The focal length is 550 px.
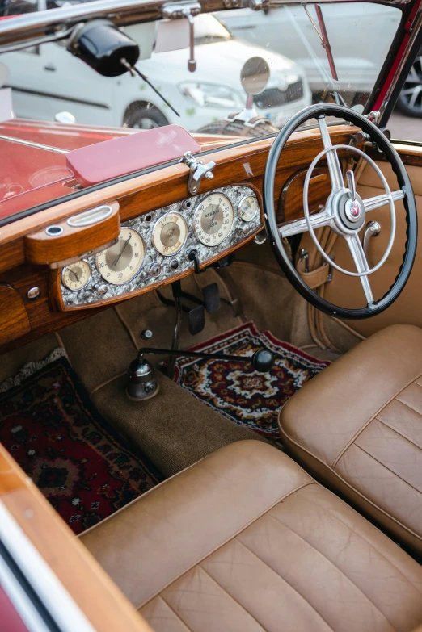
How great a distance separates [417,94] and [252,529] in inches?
206

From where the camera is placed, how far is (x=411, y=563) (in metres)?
1.12

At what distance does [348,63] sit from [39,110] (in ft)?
3.45

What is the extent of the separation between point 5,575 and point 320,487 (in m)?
0.83

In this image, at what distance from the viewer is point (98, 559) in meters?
1.08

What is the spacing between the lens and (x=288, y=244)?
219 centimetres

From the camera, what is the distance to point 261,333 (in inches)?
99.2

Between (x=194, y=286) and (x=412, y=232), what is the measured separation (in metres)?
1.09

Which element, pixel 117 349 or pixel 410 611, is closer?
pixel 410 611

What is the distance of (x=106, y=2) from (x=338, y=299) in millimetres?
1367

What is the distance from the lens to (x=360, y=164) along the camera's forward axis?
1.97m

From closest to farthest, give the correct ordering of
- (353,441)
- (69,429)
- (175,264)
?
(353,441) → (175,264) → (69,429)

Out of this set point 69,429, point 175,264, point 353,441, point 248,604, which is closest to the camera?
point 248,604

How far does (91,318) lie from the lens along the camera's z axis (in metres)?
2.29

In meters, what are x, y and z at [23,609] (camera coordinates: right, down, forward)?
(-0.19, 0.30, 0.57)

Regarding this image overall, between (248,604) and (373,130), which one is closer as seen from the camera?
(248,604)

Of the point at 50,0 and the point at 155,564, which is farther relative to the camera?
the point at 50,0

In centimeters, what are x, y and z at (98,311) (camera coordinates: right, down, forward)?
(-33, -1, 160)

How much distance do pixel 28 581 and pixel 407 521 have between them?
36.1 inches

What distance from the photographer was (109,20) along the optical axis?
4.08 ft

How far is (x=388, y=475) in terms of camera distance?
51.4 inches

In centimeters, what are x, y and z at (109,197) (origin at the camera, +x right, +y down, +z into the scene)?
(-25, -29, 134)

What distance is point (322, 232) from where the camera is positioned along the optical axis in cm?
214
